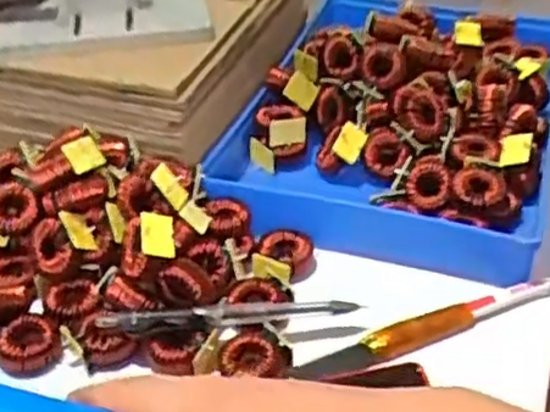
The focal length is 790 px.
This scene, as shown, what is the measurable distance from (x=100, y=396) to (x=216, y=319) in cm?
13.5

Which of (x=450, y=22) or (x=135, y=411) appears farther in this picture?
(x=450, y=22)

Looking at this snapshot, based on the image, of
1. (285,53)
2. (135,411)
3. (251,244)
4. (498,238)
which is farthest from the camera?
(285,53)

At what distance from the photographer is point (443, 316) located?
46.6 cm

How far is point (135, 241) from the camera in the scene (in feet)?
1.530

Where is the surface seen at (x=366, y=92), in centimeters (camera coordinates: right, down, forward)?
(7.0, -8.7, 60.4)

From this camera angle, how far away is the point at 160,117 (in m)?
0.524

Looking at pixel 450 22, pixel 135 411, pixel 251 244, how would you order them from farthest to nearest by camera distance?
pixel 450 22 → pixel 251 244 → pixel 135 411

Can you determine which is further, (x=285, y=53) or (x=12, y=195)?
(x=285, y=53)

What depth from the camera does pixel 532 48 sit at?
67.5 centimetres

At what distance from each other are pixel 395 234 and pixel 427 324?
0.220 ft

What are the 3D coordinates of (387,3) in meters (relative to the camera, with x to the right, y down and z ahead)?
(0.104, -0.188, 0.733)

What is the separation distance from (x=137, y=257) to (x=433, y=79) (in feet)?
0.874

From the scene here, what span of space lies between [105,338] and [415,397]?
22.8cm

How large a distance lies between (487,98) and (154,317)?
11.57 inches

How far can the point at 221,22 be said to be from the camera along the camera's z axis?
0.642m

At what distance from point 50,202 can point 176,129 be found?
0.312 ft

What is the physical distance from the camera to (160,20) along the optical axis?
60.3cm

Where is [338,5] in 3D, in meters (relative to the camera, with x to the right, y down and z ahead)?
(0.061, -0.192, 0.760)

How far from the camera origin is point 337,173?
1.881ft

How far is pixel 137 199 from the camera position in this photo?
0.487m

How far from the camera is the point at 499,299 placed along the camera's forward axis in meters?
0.475

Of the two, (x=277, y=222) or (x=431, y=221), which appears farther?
(x=277, y=222)
